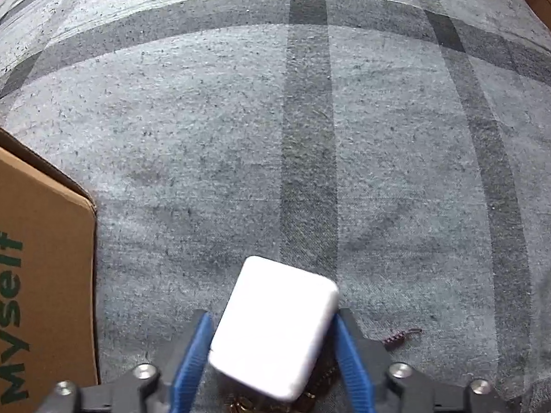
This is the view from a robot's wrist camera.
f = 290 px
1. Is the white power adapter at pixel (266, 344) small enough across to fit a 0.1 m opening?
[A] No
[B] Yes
B
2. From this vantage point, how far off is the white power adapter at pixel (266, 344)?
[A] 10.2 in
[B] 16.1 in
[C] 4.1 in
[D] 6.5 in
C
